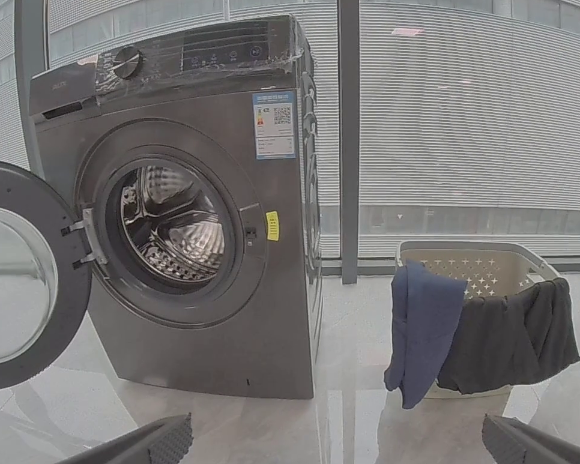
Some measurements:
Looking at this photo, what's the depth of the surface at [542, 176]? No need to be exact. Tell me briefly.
In camera coordinates, the surface at [542, 176] has a depth of 46in.
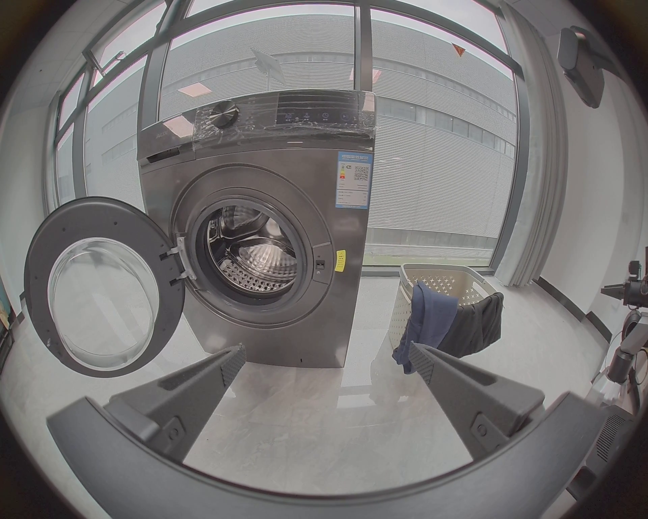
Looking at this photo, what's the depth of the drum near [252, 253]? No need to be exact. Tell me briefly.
In camera coordinates, the drum near [252, 253] has a depth of 28in.
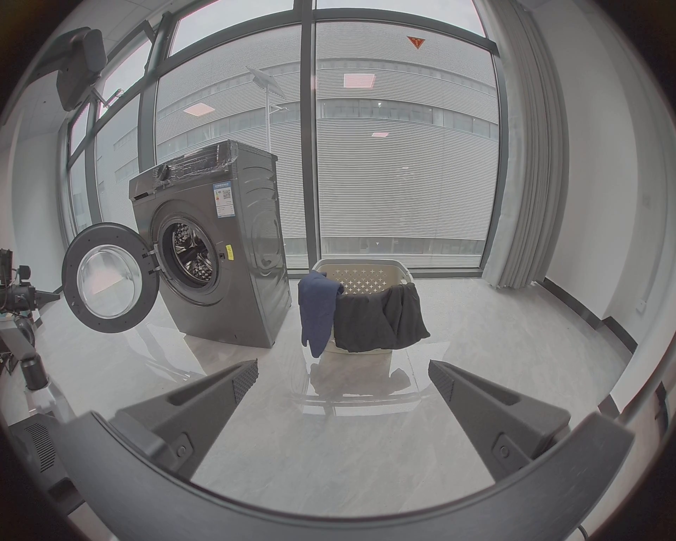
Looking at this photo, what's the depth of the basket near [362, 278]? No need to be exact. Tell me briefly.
In camera coordinates, the basket near [362, 278] has a depth of 34in.
